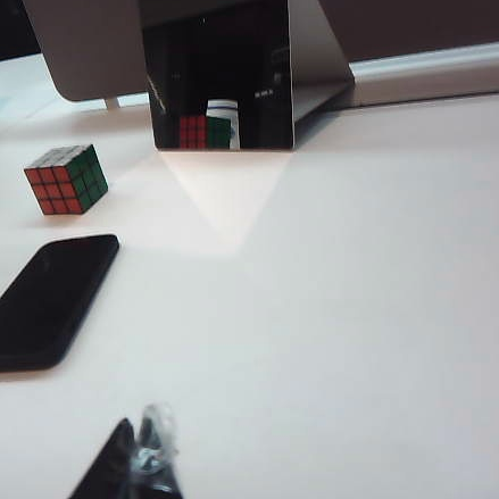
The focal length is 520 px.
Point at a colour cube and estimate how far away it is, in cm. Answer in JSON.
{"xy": [65, 177], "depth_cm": 54.0}
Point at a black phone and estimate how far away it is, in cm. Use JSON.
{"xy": [30, 327], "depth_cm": 38.1}
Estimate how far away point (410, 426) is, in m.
0.252
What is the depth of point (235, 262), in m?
0.409
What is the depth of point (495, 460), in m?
0.228
